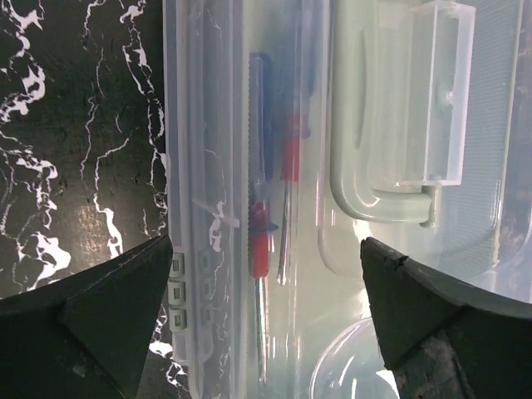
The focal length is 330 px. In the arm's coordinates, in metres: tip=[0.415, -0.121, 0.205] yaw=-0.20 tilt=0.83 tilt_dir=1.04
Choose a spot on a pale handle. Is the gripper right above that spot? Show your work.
Pale handle: at (371, 123)
Spot straight below the gripper: (201, 203)
Offset right in the image ≈ 0.040 m
Offset up in the image ≈ 0.054 m
Image right, in the arm's axes = (cos(yaw), sin(yaw)) = (cos(-0.20), sin(-0.20)) = (0.980, -0.199)
Image up, in the arm's axes = (-sin(yaw), cos(yaw)) = (0.199, 0.980)
Move = offset right * image right + offset up * image up = 0.040 * (0.980, -0.199) + 0.054 * (0.199, 0.980) = (0.050, 0.045) m
Goal = tip + move = (0.415, -0.121) + (0.050, 0.045) = (0.465, -0.076) m
Length of the move = sqrt(0.050^2 + 0.045^2) = 0.067 m
Lined up (within 0.02 m)? 0.067 >= 0.02, so no
